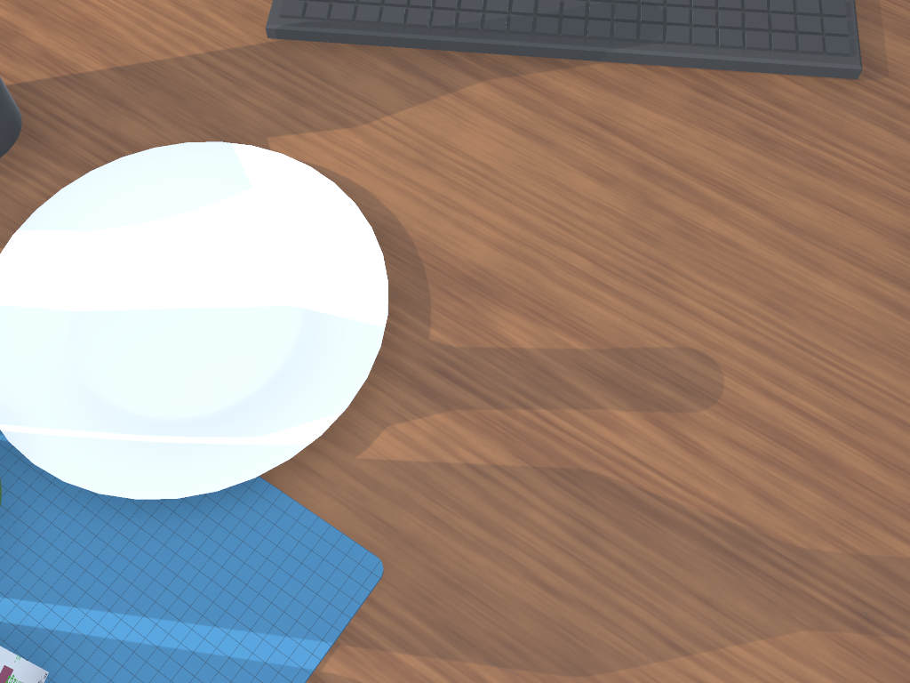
what depth is the plate @ 186,319 at
I need it in millimetres. A rough figure will do.
Answer:
645 mm
What's the camera's distance to the surface at 493,320? I need it in millimetres. A rough figure will do.
Answer:
649 mm
What depth does the camera see the surface at 527,165 at? I need it in millimetres. A rough figure will do.
Answer:
707 mm
What is the depth value of the surface at 47,446? I need it in millimetres. A rough figure will do.
Answer:
594 mm
Give the depth of the surface at 164,494 relative to the camera. I need it in millimetres. A rough figure will do.
Answer:
578 mm
Please give distance of the plate @ 186,319 from the surface at 349,372. I need it in millimetres. A rough figure will do.
Answer:
115 mm
